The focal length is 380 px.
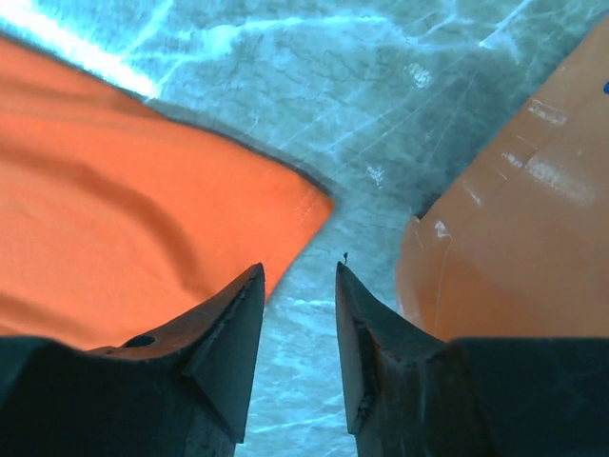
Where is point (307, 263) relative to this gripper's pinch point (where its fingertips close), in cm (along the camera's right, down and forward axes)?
(0.2, 0.6, 10.6)

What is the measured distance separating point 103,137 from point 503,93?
220 mm

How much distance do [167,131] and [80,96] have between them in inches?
1.84

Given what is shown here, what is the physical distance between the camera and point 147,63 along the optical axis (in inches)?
7.39

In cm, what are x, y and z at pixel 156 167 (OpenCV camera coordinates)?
(-9.1, -3.5, 21.7)

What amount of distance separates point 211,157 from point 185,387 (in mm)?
169

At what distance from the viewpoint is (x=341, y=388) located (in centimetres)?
32.8

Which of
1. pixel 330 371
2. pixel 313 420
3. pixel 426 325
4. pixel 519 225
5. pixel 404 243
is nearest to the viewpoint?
pixel 519 225

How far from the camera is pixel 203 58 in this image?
0.613 feet

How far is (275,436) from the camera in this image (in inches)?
14.44

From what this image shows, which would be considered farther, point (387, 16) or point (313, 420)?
point (313, 420)

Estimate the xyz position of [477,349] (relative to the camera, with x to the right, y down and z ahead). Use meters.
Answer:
(0.015, 0.011, 0.033)

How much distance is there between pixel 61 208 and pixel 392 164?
0.671 feet

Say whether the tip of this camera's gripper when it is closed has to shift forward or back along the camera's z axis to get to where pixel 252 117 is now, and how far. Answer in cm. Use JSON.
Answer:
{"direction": "forward", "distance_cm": 5.3}

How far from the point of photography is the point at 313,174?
0.221m

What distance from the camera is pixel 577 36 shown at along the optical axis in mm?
183

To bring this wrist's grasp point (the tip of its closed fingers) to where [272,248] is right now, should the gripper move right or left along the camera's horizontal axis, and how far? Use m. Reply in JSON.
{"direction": "left", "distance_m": 0.021}

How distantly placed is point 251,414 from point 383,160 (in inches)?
10.56

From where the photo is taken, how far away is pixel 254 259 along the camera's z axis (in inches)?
9.94

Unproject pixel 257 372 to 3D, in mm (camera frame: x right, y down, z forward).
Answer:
(-46, 123, 315)

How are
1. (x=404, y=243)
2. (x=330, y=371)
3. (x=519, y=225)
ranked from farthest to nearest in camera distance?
(x=330, y=371)
(x=404, y=243)
(x=519, y=225)

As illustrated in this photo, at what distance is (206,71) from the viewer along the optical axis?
19.0 centimetres

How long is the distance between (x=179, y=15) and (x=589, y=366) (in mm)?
203

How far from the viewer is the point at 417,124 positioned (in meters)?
0.205

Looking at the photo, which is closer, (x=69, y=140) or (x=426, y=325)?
(x=426, y=325)

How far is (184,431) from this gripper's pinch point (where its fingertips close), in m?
0.086

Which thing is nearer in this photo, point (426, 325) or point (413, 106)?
point (426, 325)
